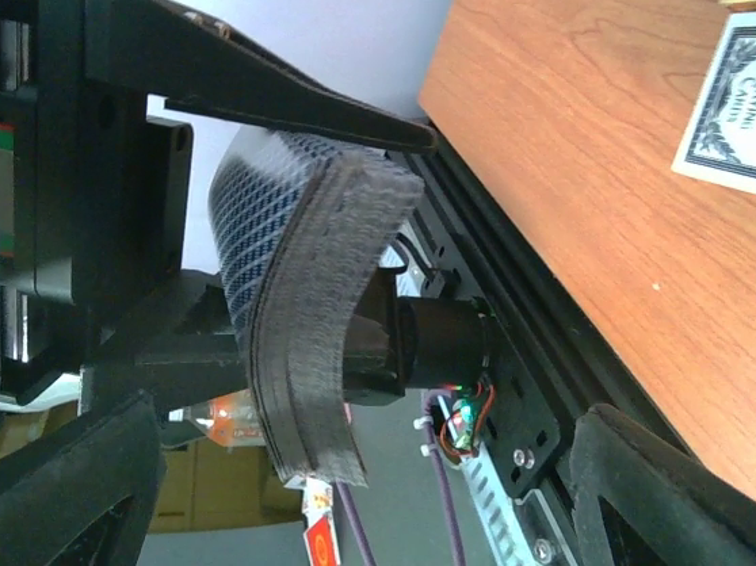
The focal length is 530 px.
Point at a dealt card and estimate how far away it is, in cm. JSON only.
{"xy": [739, 145], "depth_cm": 19.7}
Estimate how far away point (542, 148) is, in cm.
33.9
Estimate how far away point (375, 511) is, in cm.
52.5
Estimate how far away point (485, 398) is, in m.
0.352
